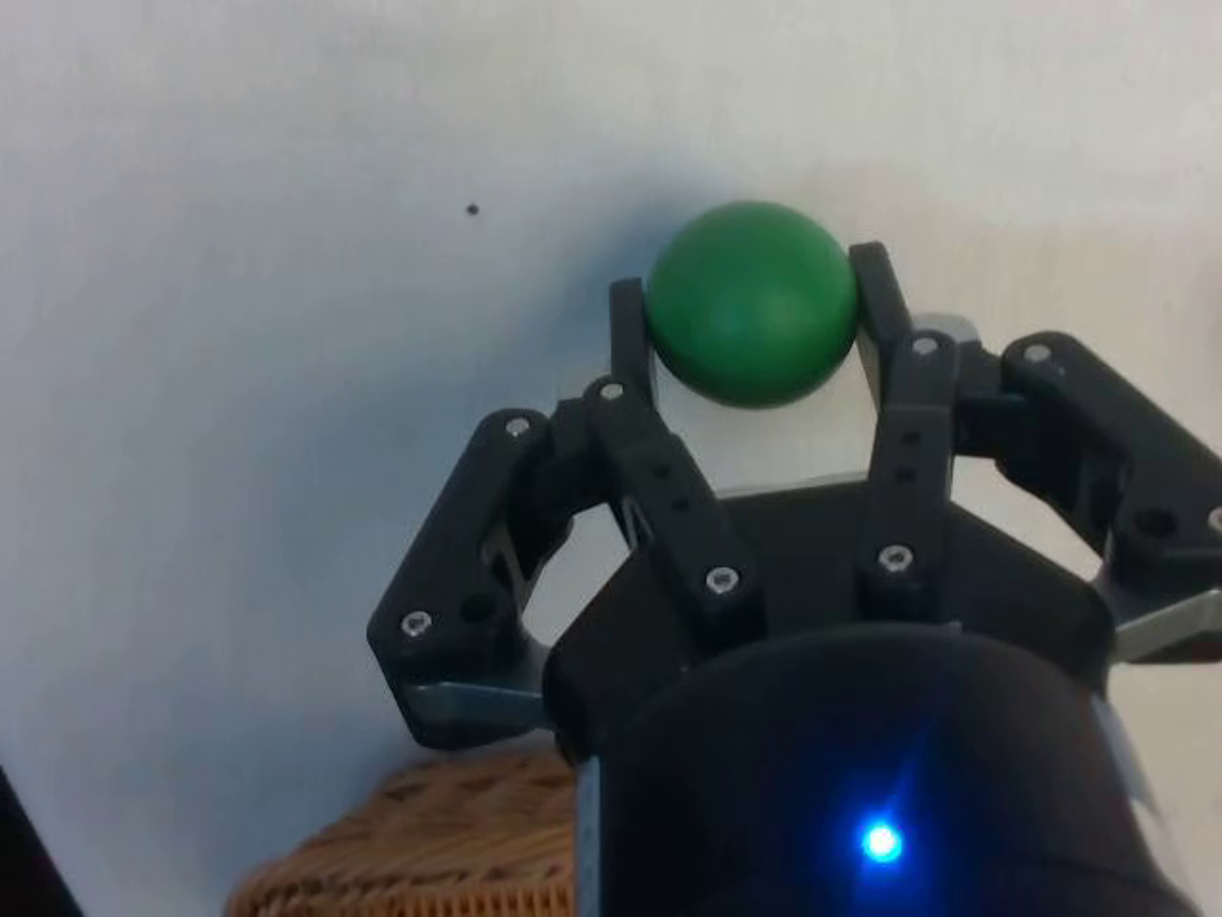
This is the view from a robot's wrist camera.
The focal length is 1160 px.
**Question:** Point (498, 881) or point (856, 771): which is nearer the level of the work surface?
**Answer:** Point (498, 881)

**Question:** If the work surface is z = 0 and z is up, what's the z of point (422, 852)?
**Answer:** Around 60 millimeters

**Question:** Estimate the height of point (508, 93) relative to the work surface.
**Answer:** Around 0 millimeters

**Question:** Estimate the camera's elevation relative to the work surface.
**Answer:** Around 260 millimeters

